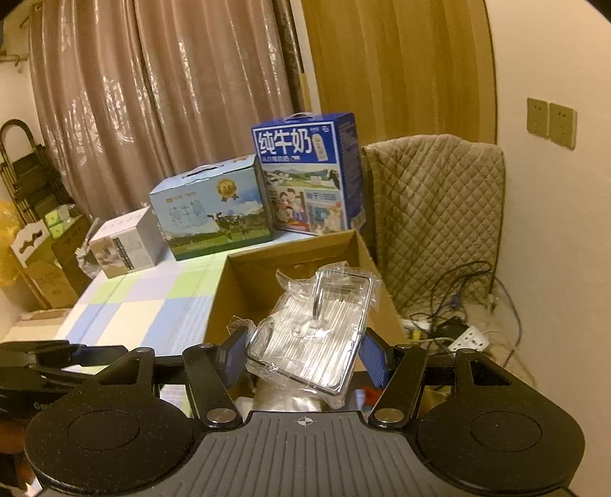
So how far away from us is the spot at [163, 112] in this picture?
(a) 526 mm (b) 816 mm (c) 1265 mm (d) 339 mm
c
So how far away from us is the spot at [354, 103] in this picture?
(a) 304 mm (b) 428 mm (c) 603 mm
c
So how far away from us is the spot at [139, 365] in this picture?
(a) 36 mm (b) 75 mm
b
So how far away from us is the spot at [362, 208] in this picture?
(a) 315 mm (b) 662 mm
b
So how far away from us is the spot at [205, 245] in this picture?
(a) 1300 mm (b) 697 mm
b
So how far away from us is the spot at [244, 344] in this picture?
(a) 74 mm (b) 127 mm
b
